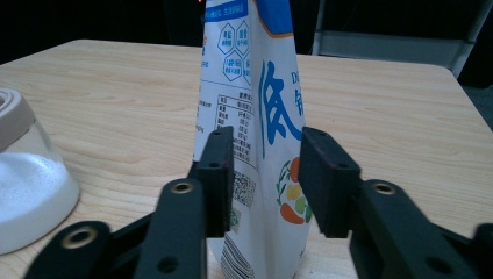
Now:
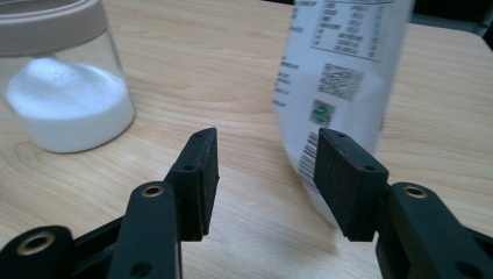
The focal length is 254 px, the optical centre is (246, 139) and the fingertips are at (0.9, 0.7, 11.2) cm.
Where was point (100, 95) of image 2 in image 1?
[35, 190]
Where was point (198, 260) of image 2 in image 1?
out of view
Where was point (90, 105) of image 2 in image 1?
[22, 204]
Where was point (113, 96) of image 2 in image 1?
[51, 186]
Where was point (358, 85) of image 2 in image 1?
[253, 194]
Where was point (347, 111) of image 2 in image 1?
[248, 217]
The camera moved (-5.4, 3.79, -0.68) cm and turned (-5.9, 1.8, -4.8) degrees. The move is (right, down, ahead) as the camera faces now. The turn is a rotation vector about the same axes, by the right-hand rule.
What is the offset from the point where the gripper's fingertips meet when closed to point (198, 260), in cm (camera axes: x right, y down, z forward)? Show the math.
Same point in image 1: out of view, so can't triangulate
Depth by eye ≈ 13.1 cm
Right of the camera = (x − centre x) × depth / focal length = (198 − 246) × 13.1 / 254 = -2.5 cm
Down from the camera = (y − centre y) × depth / focal length = (260 − 139) × 13.1 / 254 = 6.2 cm
Offset = (right, down, depth) − fingertips = (-2.5, 6.2, 13.1) − (0.9, 0.7, 11.2) = (-3.4, 5.5, 1.9) cm
If I closed now, would that point be between the fingertips? no
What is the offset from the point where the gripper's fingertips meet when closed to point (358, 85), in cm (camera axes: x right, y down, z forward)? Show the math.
Same point in image 1: (253, 194)
Lens distortion: small
Corrected for the turn = (253, 194) rotated by (5.9, -1.8, 4.8) degrees = (242, 167)
Shift in x = 242 − 358 = -116 px
Pixels from centre = 242 − 246 = -4 px
Depth = (focal length × move right − pixels from centre × move ahead) / shift = (254 × (-5.4) − (-4) × (-0.68)) / (-116) = (-1371.6 − 2.72) / (-116) = -1374.32 / (-116) = 11.8 cm
Right of the camera = (x − centre x) × depth / focal length = (358 − 246) × 11.8 / 254 = 5.2 cm
Down from the camera = (y − centre y) × depth / focal length = (85 − 139) × 11.8 / 254 = -2.5 cm
Offset = (right, down, depth) − fingertips = (5.2, -2.5, 11.8) − (0.9, 0.7, 11.2) = (4.3, -3.2, 0.6) cm
If I closed now, would that point be between the fingertips? no
